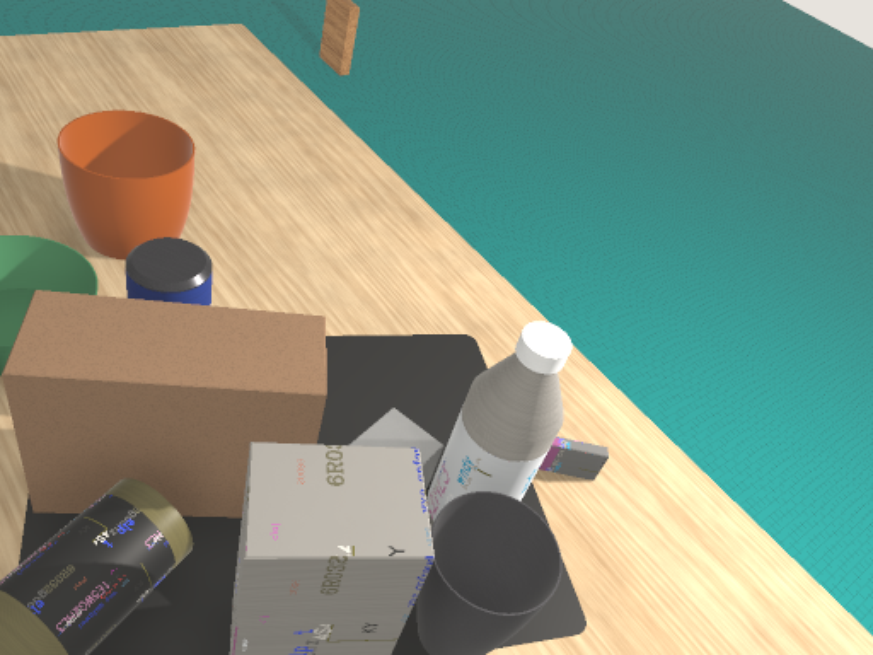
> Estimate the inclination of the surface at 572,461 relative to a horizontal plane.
90°
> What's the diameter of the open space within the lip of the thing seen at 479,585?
7.5 cm
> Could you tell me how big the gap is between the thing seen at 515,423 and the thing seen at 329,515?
6.6 cm
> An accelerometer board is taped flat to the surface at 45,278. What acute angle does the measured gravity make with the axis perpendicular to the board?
71°
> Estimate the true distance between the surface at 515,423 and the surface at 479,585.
12.7 cm
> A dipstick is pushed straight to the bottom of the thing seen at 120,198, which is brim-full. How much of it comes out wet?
9.1 cm
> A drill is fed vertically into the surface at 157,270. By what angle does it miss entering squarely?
1°
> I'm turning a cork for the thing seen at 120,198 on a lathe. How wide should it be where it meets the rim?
10.4 cm
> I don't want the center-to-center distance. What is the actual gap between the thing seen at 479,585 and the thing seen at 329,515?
1.7 cm
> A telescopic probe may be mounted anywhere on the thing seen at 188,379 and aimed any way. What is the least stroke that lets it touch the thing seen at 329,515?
5.5 cm
